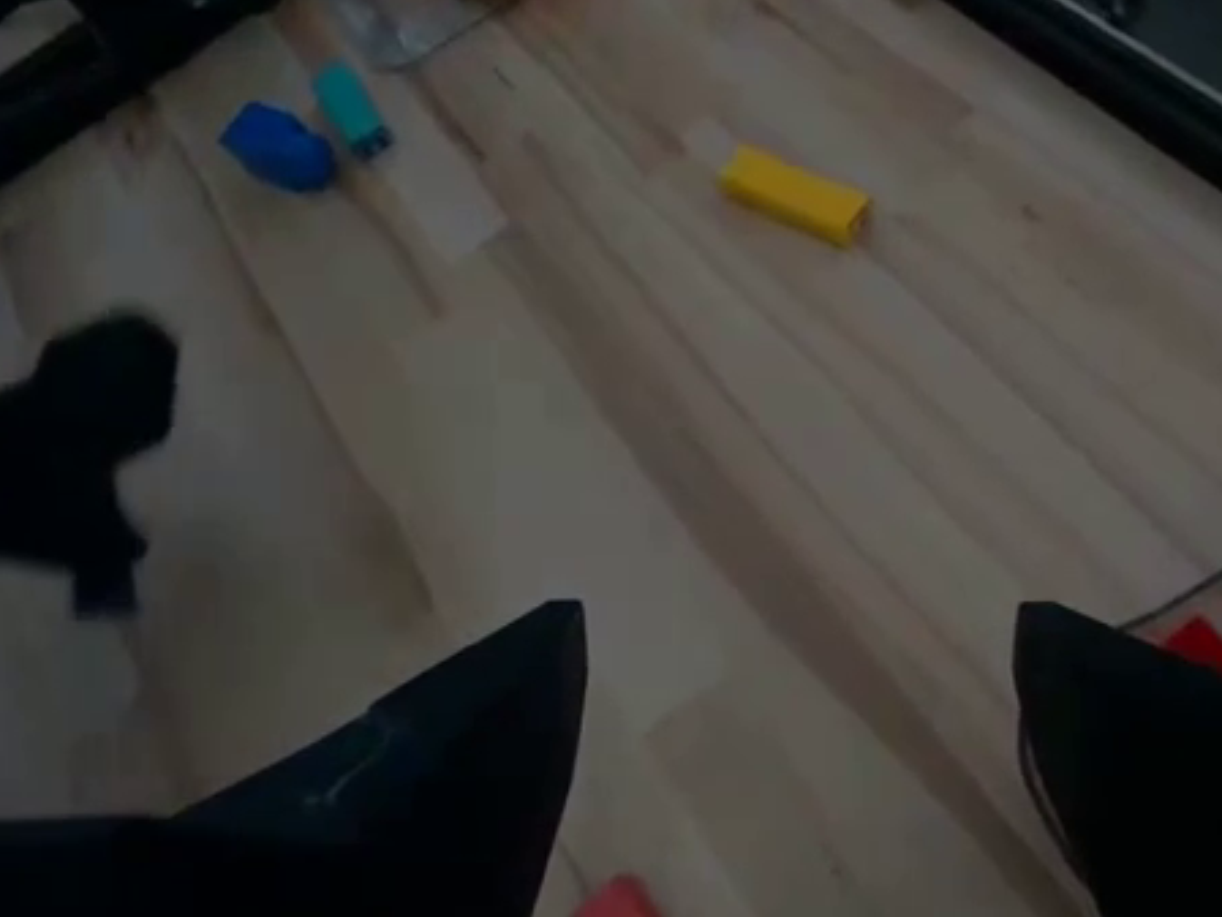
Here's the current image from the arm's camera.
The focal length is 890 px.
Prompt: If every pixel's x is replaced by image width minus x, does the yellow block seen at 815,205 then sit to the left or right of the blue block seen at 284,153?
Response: left

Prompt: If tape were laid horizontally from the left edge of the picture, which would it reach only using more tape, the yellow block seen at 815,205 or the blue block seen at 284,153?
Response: the yellow block

